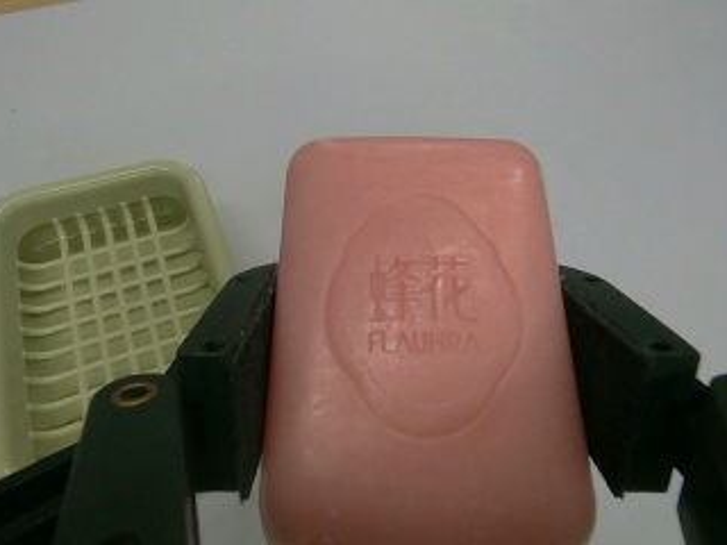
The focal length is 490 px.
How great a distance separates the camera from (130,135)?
25.2 centimetres

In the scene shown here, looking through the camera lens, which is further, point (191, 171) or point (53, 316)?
point (191, 171)

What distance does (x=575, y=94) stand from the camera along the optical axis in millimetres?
301

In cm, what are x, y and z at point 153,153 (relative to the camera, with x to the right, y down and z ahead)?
(-10.6, -6.0, 24.7)

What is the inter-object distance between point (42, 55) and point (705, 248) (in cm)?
37.2

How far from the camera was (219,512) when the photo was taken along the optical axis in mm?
166

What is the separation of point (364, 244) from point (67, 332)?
5.89 inches

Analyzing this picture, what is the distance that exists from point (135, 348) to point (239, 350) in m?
0.13

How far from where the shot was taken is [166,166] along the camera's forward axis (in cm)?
20.3

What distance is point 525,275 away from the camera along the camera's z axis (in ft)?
0.26

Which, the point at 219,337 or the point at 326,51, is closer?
the point at 219,337

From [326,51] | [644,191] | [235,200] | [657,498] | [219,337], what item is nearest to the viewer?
[219,337]

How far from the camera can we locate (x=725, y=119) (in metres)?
0.30

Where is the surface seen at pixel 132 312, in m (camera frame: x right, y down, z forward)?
(-0.087, 0.015, 0.185)

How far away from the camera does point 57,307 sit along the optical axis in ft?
0.60

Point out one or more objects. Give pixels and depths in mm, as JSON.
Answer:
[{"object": "pale green soap dish", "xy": [94, 307], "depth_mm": 184}]

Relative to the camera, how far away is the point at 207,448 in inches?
2.71

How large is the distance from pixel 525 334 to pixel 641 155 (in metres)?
0.25
